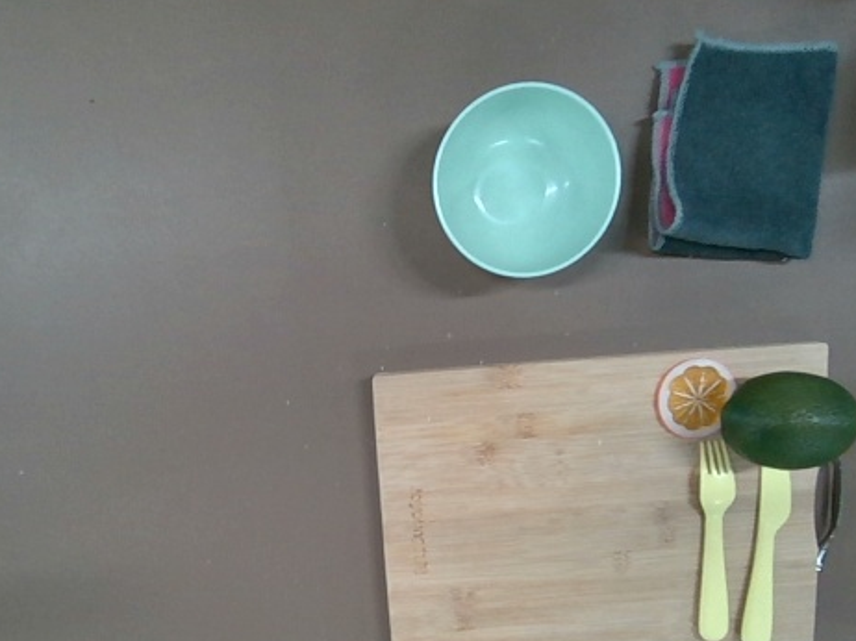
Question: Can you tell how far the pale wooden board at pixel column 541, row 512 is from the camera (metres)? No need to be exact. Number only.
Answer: 0.53

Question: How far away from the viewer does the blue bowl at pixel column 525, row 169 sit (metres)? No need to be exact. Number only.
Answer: 0.49

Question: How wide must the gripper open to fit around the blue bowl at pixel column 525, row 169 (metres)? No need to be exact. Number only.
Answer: 0.12

